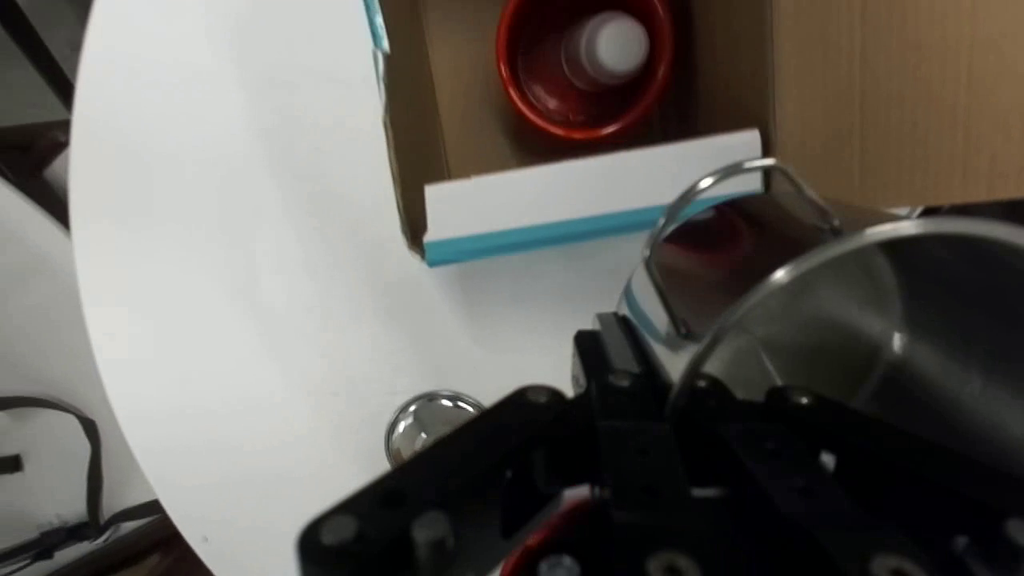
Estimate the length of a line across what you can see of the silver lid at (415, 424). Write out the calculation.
Actual span ≈ 7.5 cm
Edges: (385, 444), (462, 394)
Apparent span = sqrt((462 - 385)^2 + (444 - 394)^2) = 92 px
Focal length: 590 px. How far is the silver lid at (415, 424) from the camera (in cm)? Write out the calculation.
Distance = focal length * actual span / apparent span = 590 * 7.5 / 92 = 48.1 cm
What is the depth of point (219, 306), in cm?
43.8
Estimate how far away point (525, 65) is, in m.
0.37
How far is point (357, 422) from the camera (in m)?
0.46
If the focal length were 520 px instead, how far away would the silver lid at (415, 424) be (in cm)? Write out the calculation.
Distance = focal length * actual span / apparent span = 520 * 7.5 / 92 = 42.4 cm
